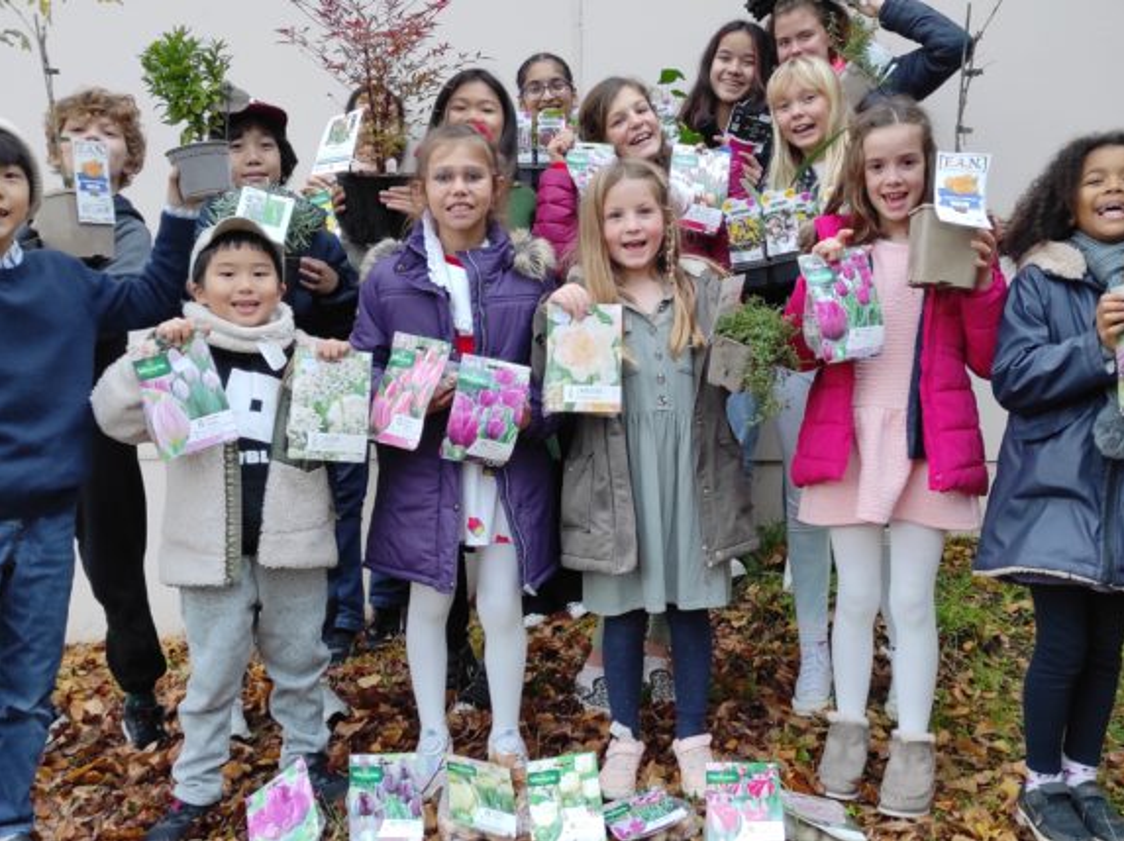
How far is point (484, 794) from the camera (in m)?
3.02
